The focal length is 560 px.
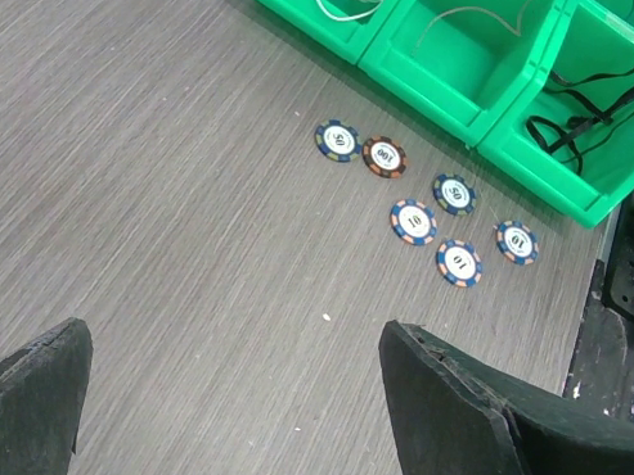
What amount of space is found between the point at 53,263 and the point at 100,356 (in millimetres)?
67

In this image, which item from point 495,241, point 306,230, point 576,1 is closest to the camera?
point 306,230

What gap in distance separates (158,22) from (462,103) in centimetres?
25.7

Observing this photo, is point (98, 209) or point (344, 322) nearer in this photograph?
point (98, 209)

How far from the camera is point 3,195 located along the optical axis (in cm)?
34.0

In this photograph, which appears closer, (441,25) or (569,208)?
(569,208)

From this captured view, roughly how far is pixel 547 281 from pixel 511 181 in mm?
97

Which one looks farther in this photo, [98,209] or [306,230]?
[306,230]

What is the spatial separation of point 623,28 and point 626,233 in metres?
0.187

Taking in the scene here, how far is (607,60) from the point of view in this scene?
56.2cm

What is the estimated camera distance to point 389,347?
14.3 centimetres

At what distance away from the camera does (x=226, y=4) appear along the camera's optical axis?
0.487 metres

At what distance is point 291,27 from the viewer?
504mm

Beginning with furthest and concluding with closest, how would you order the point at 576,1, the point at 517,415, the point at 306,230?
the point at 576,1
the point at 306,230
the point at 517,415

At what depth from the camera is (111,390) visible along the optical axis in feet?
1.034

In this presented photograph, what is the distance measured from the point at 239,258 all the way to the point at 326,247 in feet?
0.225

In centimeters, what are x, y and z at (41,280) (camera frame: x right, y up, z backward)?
(-17.1, -2.7, -32.7)

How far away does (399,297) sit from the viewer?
0.424 metres

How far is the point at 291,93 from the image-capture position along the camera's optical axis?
1.544 feet

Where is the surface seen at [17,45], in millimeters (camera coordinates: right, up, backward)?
(-220, 142, -391)

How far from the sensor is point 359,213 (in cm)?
44.3

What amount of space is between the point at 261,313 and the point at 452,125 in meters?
0.233

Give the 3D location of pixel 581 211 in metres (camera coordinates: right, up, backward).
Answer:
(0.219, 0.021, -0.490)
